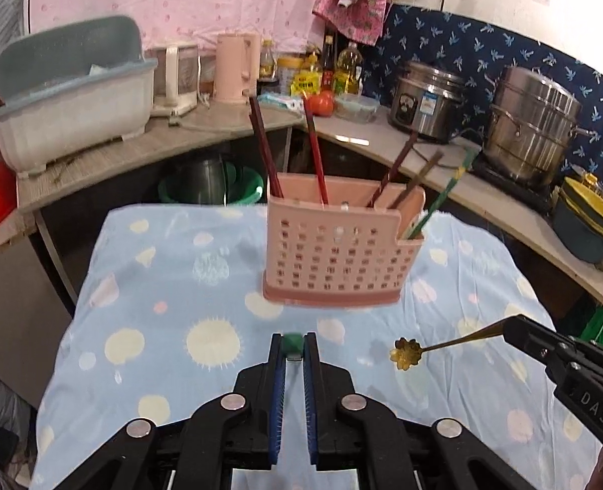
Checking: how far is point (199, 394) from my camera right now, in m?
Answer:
About 0.274 m from the camera.
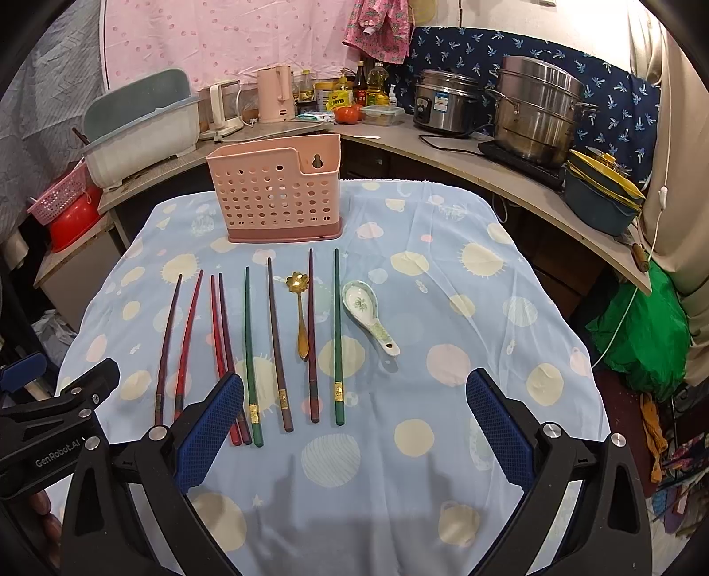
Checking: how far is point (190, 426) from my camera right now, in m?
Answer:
About 0.069 m from the camera.
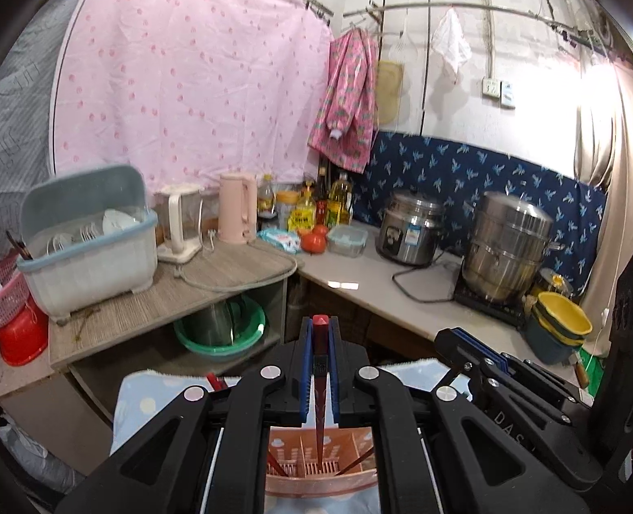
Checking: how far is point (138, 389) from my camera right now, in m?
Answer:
About 0.341 m from the camera.
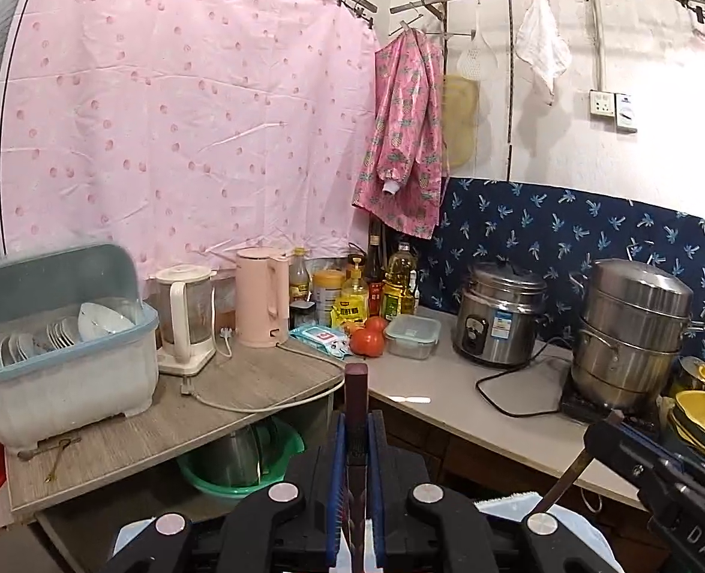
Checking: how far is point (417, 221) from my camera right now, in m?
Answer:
About 1.321 m from the camera.
